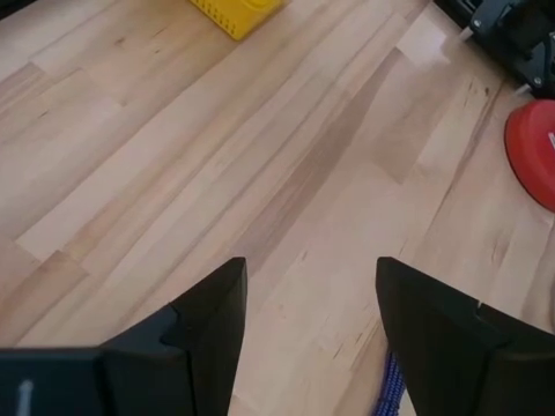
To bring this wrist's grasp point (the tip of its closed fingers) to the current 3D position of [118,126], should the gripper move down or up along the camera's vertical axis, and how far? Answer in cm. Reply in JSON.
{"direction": "up", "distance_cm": 8.4}

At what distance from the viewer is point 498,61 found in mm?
499

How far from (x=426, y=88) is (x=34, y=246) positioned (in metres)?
0.42

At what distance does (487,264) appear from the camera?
1.262ft

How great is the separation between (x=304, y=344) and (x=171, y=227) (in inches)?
5.43

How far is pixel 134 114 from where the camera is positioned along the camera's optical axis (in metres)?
0.30

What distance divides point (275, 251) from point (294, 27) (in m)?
0.24

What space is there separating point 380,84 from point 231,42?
0.17 meters

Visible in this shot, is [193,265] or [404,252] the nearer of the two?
[193,265]

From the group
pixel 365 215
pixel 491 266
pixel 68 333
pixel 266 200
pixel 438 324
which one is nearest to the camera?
pixel 438 324

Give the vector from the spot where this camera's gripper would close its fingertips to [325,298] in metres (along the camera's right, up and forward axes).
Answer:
(0.029, -0.056, 0.201)

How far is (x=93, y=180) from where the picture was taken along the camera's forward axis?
275 mm

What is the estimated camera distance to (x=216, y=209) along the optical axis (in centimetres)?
30.1

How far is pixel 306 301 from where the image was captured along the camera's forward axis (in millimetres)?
304

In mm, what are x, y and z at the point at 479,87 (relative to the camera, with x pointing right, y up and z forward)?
(255, 153, 469)

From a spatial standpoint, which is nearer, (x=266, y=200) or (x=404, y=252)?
(x=266, y=200)

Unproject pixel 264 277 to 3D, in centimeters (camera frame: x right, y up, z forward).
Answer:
(-1.0, -5.6, 29.8)

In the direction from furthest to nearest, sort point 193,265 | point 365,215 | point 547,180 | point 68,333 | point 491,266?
point 547,180 → point 491,266 → point 365,215 → point 193,265 → point 68,333

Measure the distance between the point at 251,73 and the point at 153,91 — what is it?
3.70 inches

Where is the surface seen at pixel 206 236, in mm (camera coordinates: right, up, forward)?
(-55, -22, 292)

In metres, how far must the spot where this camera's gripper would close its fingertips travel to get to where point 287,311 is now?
0.20

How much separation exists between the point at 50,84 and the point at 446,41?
0.45 m

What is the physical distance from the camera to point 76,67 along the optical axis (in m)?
0.30

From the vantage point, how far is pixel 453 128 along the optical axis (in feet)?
1.41

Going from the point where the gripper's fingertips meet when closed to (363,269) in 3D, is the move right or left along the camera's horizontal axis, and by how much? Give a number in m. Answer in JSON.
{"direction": "right", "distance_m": 0.065}

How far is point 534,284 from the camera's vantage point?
0.40 meters

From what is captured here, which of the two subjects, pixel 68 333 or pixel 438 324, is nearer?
pixel 438 324
